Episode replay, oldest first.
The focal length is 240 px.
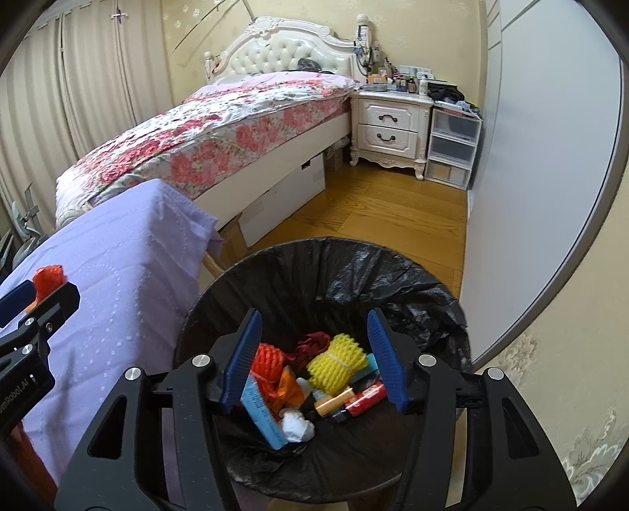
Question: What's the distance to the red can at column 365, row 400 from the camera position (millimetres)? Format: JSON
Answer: {"value_mm": 223}

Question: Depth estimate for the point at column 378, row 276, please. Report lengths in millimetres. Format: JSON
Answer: {"value_mm": 259}

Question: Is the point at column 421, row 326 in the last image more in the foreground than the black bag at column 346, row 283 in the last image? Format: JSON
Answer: {"value": true}

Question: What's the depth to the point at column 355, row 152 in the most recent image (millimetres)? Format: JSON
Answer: {"value_mm": 1586}

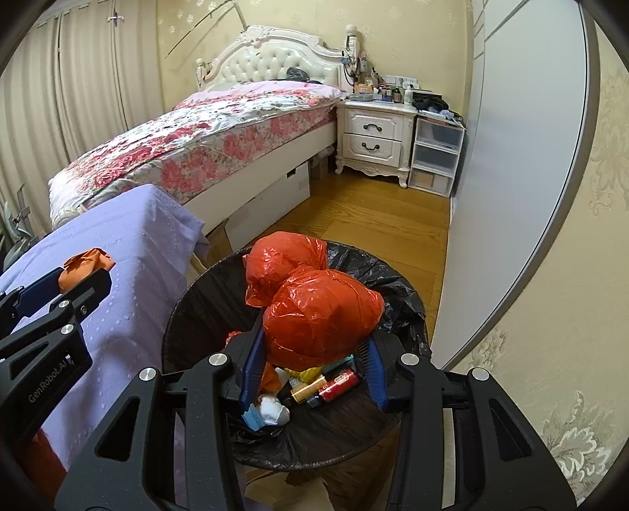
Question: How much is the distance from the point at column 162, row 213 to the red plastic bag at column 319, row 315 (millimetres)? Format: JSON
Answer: {"value_mm": 351}

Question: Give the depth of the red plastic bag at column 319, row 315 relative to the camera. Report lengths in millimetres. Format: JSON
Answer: {"value_mm": 85}

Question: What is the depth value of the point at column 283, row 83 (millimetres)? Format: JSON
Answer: {"value_mm": 1395}

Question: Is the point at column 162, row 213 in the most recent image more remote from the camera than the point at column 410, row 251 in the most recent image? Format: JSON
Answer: {"value": false}

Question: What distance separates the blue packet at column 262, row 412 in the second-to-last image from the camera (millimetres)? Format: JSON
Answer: {"value_mm": 199}

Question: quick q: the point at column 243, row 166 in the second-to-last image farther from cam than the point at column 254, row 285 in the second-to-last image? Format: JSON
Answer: {"value": true}

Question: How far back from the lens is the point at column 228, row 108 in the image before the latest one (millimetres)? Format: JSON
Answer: {"value_mm": 772}

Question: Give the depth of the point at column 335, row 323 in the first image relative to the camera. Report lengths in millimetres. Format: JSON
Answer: {"value_mm": 287}

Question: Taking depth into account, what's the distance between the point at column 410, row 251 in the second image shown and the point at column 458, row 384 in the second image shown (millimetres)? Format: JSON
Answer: {"value_mm": 1126}

